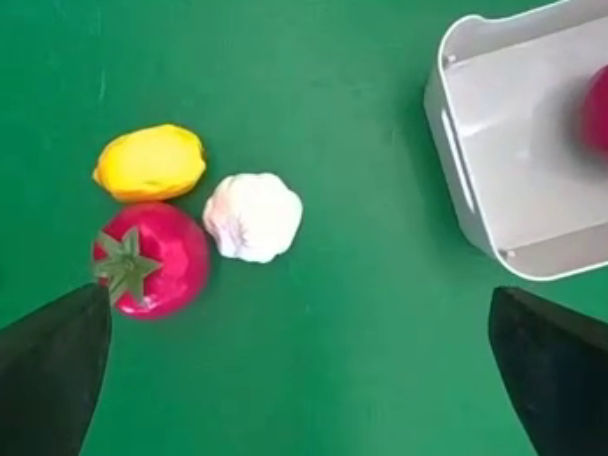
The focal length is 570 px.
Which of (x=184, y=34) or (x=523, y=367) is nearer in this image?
(x=523, y=367)

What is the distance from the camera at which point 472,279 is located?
374mm

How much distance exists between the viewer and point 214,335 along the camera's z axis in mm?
376

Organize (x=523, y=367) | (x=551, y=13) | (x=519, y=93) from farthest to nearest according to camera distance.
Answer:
(x=519, y=93) > (x=551, y=13) > (x=523, y=367)

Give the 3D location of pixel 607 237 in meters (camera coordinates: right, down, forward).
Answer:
(0.170, 0.005, 0.337)

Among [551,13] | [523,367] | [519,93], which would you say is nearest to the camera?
[523,367]

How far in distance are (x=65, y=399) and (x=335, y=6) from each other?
1.109 ft

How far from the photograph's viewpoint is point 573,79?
0.368 metres

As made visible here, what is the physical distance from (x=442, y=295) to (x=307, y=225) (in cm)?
9.7

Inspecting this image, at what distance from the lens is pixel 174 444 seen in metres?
0.377

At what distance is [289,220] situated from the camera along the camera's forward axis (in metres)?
0.345

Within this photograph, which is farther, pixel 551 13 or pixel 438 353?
pixel 438 353

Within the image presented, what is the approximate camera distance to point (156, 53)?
1.220 ft

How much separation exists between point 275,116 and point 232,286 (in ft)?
0.378

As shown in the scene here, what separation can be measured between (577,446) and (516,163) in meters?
0.305

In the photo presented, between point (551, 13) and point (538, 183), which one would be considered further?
point (538, 183)

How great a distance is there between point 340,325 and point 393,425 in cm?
7.2

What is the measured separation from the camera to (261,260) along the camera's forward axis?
1.138ft

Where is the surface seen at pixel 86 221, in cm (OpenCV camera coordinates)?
(-14.7, -0.4, 37.4)

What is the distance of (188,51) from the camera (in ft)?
1.220

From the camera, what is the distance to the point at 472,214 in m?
0.322

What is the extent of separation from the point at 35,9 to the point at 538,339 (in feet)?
1.286

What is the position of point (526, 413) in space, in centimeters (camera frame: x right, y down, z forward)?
(3.7, 3.1, 9.9)
